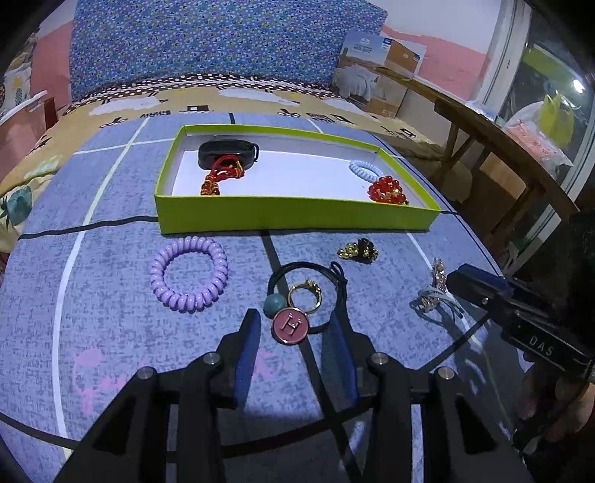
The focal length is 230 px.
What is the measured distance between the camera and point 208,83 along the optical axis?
85.6 centimetres

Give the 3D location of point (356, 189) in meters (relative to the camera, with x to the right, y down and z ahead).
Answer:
(0.073, -0.077, 0.254)

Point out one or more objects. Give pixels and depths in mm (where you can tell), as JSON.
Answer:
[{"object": "black hair tie", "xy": [337, 277]}, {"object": "black band", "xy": [227, 154]}, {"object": "red bead bracelet", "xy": [387, 190]}, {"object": "grey tie", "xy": [442, 298]}, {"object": "teal bead", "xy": [275, 304], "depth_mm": 128}, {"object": "gold ring", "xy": [306, 295]}]

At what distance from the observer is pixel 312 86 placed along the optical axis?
1.206m

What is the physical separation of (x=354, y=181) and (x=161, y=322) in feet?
0.828

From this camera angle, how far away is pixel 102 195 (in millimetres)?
158

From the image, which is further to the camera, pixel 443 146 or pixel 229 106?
pixel 443 146

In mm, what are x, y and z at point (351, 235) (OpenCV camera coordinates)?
(51, -18, 198)

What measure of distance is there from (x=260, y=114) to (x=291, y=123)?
0.065 m

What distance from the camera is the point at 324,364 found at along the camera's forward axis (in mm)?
117

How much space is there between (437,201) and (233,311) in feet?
1.139

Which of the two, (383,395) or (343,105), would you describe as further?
(343,105)

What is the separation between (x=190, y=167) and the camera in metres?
0.211

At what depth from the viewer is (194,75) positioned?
34.86 inches

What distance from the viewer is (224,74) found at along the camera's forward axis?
0.975m

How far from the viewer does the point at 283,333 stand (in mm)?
120

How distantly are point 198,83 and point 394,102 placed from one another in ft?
3.759

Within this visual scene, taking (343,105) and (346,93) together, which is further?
(346,93)
